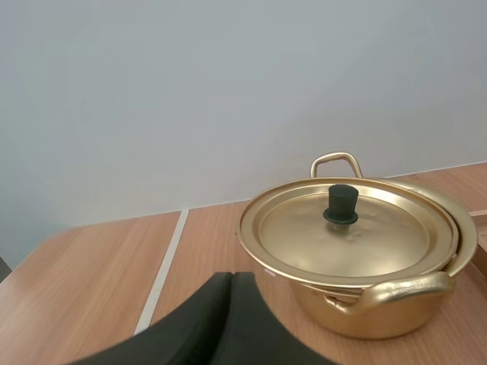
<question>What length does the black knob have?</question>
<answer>Roughly 3.4 cm.</answer>
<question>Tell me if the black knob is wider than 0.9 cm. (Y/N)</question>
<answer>Y.</answer>
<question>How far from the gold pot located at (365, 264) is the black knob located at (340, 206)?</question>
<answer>Approximately 5.1 cm.</answer>
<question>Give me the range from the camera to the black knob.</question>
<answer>Its depth is about 25.8 cm.</answer>
